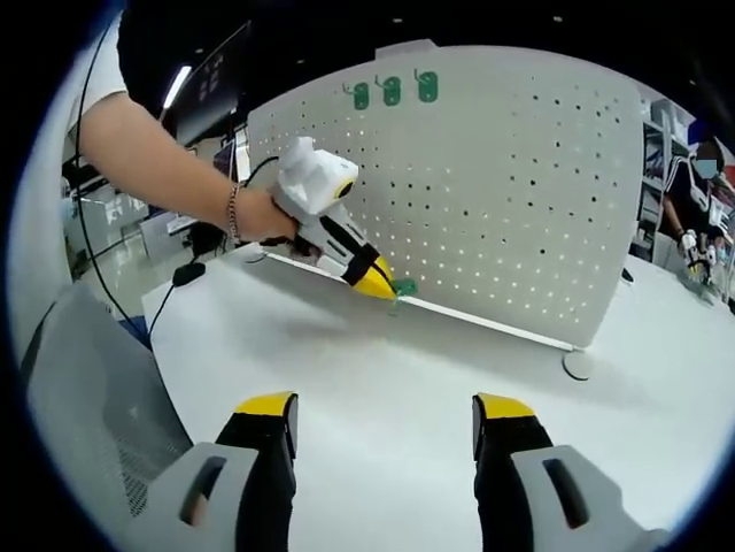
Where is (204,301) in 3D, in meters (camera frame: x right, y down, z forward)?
(-0.345, 0.037, 0.386)

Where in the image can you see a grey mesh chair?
(80,391)

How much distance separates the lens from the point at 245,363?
261 millimetres

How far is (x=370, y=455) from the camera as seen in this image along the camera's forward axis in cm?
17.2

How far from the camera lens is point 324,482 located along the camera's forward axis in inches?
5.75

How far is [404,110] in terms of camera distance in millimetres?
257

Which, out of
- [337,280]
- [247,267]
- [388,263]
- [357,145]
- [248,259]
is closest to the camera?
[357,145]

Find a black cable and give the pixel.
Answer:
[172,286]

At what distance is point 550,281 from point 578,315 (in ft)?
0.219

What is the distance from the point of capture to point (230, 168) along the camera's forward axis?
26.80 inches

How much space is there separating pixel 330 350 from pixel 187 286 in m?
0.422

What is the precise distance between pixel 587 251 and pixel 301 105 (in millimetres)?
490

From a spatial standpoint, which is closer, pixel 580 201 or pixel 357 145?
pixel 580 201

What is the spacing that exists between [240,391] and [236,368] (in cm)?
4.0

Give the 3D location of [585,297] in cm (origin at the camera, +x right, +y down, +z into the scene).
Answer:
(25.8, 1.8, 22.7)

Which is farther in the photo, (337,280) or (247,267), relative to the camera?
(247,267)

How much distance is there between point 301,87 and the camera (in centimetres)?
31.4

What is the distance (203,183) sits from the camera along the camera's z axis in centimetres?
19.5

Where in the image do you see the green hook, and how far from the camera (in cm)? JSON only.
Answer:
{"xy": [402, 289], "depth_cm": 28.1}

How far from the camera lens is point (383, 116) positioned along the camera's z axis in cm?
27.5
